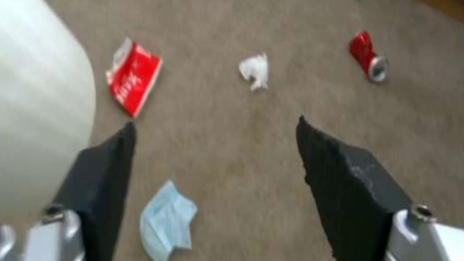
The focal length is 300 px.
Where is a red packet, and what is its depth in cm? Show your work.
Location: (133, 77)
Opposite edges: (117, 102), (145, 49)
Apparent span = sqrt((145 - 117)^2 + (102 - 49)^2) = 60 px
Actual span ≈ 14.2 cm
Depth = focal length * actual span / apparent span = 300 * 14.2 / 60 = 71.0 cm
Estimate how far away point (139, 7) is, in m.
0.914
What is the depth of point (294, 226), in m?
0.597
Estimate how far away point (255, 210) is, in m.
0.605
